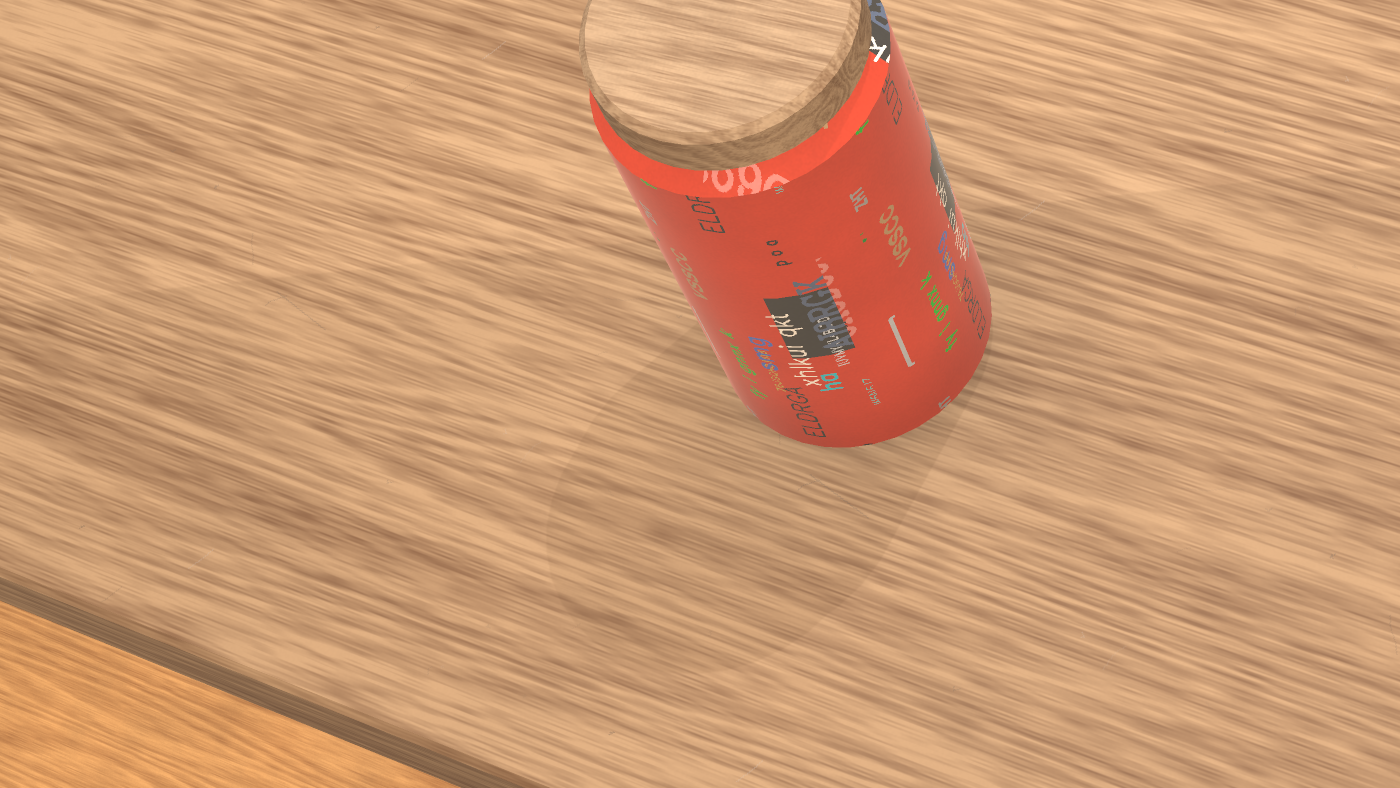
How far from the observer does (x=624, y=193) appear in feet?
3.146

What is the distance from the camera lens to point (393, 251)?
0.970 meters

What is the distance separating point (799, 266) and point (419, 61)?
217mm

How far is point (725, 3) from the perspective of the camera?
79.3 centimetres

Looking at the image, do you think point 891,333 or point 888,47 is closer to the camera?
point 888,47

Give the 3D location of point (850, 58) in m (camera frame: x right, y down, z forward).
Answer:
(0.033, -0.074, 0.782)

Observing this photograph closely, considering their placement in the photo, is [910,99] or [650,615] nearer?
[910,99]

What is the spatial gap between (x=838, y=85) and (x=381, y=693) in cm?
22.1

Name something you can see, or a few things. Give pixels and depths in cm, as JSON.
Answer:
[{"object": "jar", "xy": [795, 205], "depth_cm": 79.8}]

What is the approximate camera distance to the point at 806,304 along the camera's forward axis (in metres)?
0.833

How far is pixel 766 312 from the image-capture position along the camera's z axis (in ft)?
2.749

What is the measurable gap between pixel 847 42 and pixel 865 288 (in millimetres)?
77

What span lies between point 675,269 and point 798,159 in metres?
0.068

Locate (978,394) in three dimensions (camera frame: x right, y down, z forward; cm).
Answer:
(7.1, 0.0, 90.1)

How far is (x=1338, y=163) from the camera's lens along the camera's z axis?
90.5 centimetres

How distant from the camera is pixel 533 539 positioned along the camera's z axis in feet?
3.000

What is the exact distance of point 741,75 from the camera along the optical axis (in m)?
0.782

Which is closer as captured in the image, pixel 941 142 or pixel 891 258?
pixel 891 258
